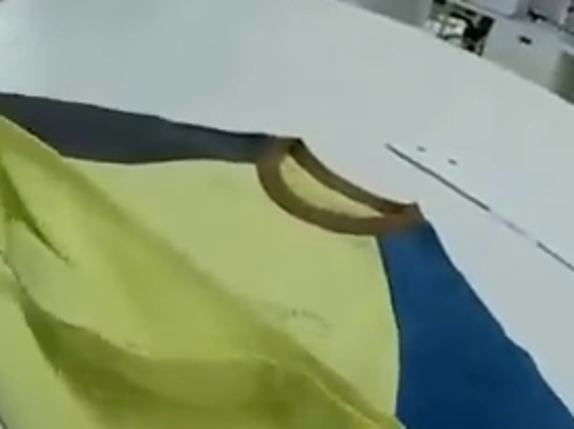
> Which is nearer in depth, pixel (336,88) or pixel (572,239)?
Closer: pixel (572,239)
> From the camera, how far is pixel (438,241), in mm?
Estimated at 310 millimetres.
> Determine whether pixel (520,55) or pixel (443,70) is closer to the camera.
It's pixel (443,70).
> Estimate how far from the lens pixel (484,137) is. [mm]
Maybe 506 millimetres.
> Estimate depth: pixel (74,34). [mm]
Pixel (74,34) sits about 656 millimetres away.
